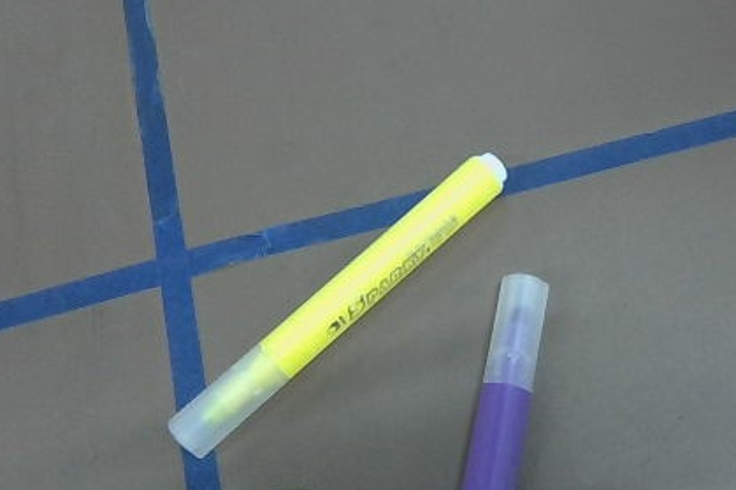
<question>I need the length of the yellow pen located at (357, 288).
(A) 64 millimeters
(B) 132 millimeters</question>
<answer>B</answer>
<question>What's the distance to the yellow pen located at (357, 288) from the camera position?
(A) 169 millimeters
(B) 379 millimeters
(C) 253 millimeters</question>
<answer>C</answer>
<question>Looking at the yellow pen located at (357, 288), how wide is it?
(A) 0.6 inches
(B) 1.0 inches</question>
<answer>A</answer>
